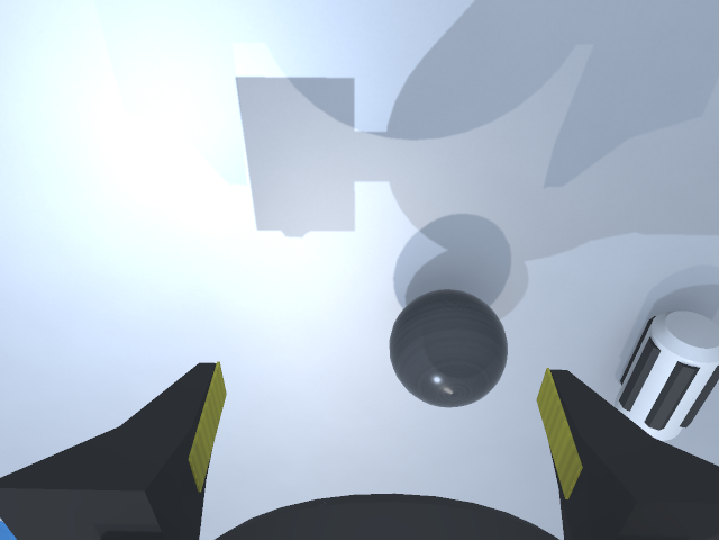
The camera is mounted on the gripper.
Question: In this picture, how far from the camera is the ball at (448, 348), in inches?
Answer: 5.9

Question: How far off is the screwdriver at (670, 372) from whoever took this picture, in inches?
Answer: 6.7

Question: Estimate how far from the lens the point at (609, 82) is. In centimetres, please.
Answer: 13.4

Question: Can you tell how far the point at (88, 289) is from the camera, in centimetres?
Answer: 17.8

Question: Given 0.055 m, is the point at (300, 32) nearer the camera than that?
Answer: No

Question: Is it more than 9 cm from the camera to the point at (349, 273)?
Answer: Yes

